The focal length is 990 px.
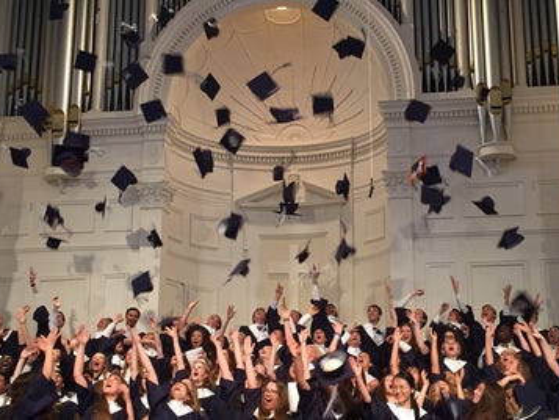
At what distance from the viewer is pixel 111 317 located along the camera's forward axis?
31.6 feet

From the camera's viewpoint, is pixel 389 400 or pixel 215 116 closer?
pixel 389 400

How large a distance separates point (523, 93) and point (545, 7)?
0.88m

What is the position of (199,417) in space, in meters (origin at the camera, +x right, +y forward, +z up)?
(-0.47, 5.92, -1.24)

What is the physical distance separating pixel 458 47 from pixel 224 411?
493cm

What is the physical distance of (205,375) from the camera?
625 centimetres

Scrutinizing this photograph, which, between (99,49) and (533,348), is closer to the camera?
(533,348)

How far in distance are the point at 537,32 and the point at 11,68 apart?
16.7 ft

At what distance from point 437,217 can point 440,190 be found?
314 millimetres

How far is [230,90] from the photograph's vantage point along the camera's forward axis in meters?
11.0

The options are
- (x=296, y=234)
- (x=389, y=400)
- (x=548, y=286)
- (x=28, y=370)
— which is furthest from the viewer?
(x=296, y=234)

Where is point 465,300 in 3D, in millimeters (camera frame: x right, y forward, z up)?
(1744, 9184, -843)

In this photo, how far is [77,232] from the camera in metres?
10.0

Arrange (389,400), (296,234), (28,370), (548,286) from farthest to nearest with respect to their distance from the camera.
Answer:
(296,234) > (548,286) > (28,370) > (389,400)

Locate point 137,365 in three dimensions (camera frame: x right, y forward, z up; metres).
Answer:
(-0.94, 6.56, -1.03)

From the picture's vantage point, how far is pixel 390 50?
32.5 ft

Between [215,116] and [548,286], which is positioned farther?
[215,116]

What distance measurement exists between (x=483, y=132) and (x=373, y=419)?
166 inches

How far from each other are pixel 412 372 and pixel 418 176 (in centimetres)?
317

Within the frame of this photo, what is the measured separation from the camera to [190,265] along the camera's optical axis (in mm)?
10236

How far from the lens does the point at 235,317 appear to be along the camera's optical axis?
10.4m

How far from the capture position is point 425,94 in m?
9.59

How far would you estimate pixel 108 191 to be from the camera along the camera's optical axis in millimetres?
10099
